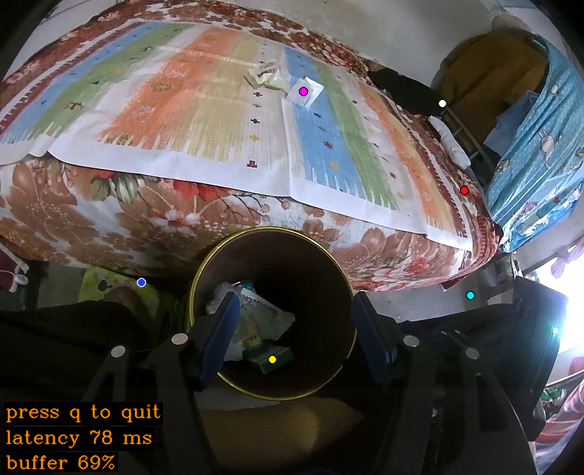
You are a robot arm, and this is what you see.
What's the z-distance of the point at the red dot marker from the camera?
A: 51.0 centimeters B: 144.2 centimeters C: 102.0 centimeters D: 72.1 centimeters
D
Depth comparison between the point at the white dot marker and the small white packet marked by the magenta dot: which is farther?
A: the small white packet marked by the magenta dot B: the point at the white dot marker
B
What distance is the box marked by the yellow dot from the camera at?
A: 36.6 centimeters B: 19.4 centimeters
A
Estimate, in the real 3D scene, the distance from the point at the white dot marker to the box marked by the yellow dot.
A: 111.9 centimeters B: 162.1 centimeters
B
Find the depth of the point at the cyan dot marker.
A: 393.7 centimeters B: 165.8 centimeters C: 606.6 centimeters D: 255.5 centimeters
B
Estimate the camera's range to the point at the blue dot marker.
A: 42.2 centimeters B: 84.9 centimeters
A
